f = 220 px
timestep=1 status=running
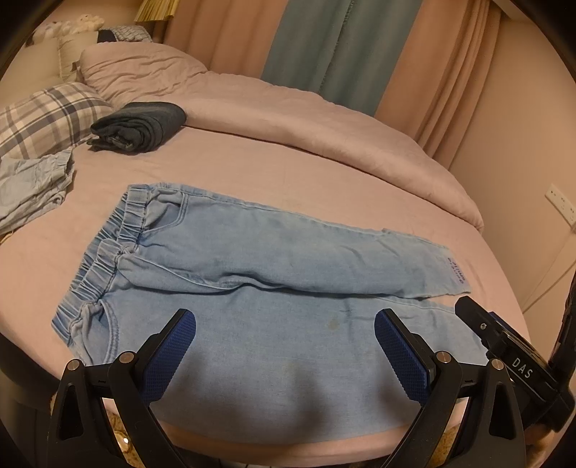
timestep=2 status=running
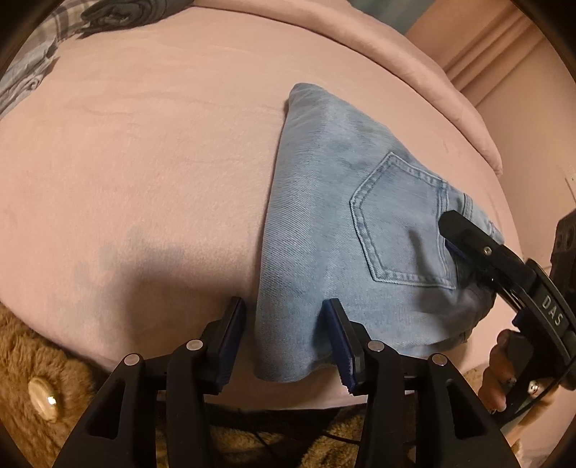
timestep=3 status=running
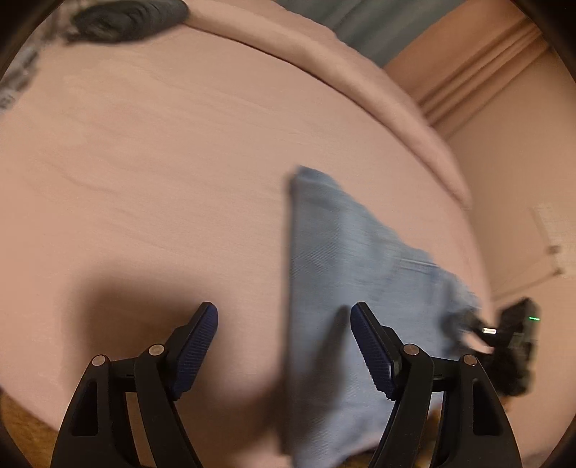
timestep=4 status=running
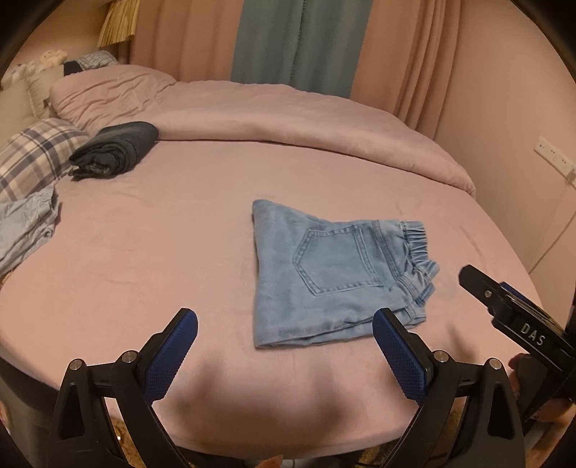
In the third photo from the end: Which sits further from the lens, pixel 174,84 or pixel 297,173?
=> Pixel 174,84 lies farther out.
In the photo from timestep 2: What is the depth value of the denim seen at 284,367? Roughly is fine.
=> 10 centimetres from the camera.
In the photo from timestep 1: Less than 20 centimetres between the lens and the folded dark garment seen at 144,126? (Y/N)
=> N.
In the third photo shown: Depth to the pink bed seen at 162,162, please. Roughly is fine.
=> It's about 13 centimetres away.
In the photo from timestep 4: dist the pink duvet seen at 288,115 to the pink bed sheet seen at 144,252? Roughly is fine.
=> Around 56 centimetres, point to point.
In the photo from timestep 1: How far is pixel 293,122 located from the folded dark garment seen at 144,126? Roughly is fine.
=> Close to 41 centimetres.
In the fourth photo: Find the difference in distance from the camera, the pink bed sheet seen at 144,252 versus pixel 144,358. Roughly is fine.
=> Roughly 20 centimetres.
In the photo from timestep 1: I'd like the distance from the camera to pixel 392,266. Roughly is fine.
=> 30 centimetres.
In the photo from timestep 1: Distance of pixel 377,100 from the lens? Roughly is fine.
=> Its depth is about 110 centimetres.
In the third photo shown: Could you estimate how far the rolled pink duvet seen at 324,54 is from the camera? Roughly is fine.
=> Approximately 39 centimetres.
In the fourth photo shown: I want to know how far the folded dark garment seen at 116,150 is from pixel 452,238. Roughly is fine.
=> Somewhere around 81 centimetres.
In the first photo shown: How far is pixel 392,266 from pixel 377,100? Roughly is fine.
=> It's about 129 centimetres.
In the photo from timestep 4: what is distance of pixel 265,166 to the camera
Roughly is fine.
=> Somewhere near 49 centimetres.
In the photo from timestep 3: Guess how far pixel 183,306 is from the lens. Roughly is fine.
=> Roughly 11 centimetres from the viewpoint.
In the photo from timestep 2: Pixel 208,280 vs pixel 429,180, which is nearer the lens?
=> Should be pixel 208,280.
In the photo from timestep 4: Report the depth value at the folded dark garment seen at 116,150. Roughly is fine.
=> 37 centimetres or so.
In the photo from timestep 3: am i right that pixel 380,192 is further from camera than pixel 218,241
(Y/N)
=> Y.
